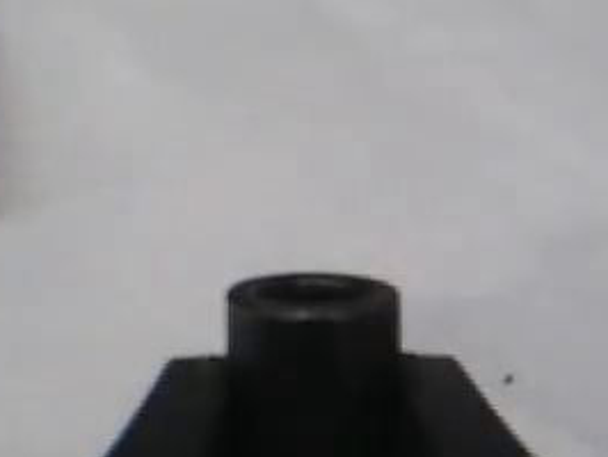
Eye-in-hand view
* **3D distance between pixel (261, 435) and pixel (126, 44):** 15 inches
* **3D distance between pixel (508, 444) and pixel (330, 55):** 17 inches
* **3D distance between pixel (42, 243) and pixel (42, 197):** 1 inch
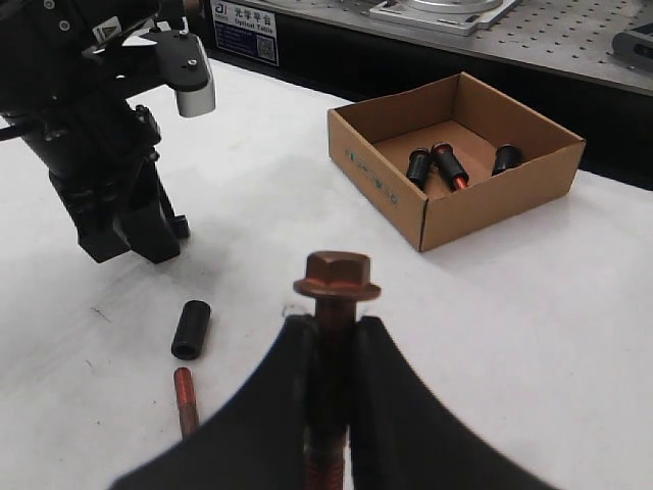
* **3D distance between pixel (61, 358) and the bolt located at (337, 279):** 11 inches
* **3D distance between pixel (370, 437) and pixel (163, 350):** 10 inches
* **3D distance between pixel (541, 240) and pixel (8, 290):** 15 inches
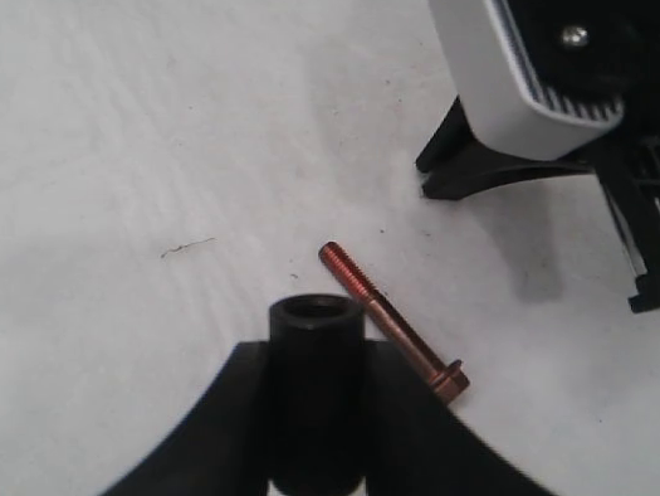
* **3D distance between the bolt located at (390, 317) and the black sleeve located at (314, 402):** 5 inches
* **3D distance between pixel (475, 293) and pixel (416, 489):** 8 inches
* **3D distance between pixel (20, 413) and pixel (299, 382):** 5 inches
